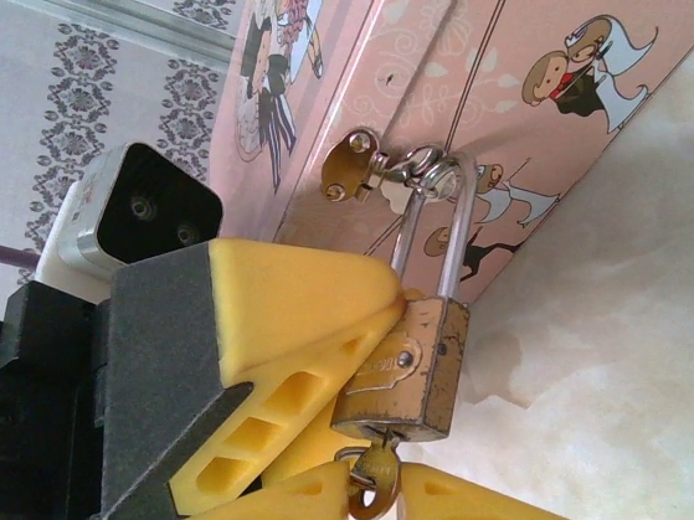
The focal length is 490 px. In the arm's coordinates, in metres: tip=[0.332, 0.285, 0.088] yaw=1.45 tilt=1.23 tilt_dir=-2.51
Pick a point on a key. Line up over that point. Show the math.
Key: at (373, 479)
Spot straight below the gripper: (634, 477)
Gap right in the picture: about 0.003 m
Gap up in the picture: about 0.001 m
Picture right, in the arm's axes = (cos(yaw), sin(yaw)) = (cos(1.45), sin(1.45)) = (0.121, 0.993)
Picture up, in the arm's axes = (-sin(yaw), cos(yaw)) = (-0.993, 0.121)
Move = gap right * picture right + gap up * picture up = 0.003 * (0.121, 0.993) + 0.001 * (-0.993, 0.121) = (-0.001, 0.003) m
New position = tip + move = (0.332, 0.285) + (-0.001, 0.003) = (0.331, 0.288) m
Distance to move = sqrt((-0.001)^2 + 0.003^2) = 0.003 m
Already lined up (within 0.02 m)? 0.003 < 0.02, so yes
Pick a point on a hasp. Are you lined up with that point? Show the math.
Hasp: at (373, 160)
Spot straight below the gripper: (634, 477)
Gap right in the picture: about -0.007 m
Gap up in the picture: about 0.078 m
Picture right, in the arm's axes = (cos(yaw), sin(yaw)) = (cos(1.45), sin(1.45)) = (0.121, 0.993)
Picture up, in the arm's axes = (-sin(yaw), cos(yaw)) = (-0.993, 0.121)
Move = gap right * picture right + gap up * picture up = -0.007 * (0.121, 0.993) + 0.078 * (-0.993, 0.121) = (-0.078, 0.002) m
New position = tip + move = (0.332, 0.285) + (-0.078, 0.002) = (0.254, 0.287) m
Distance to move = sqrt((-0.078)^2 + 0.002^2) = 0.078 m
Lined up (within 0.02 m)? 0.078 >= 0.02, so no
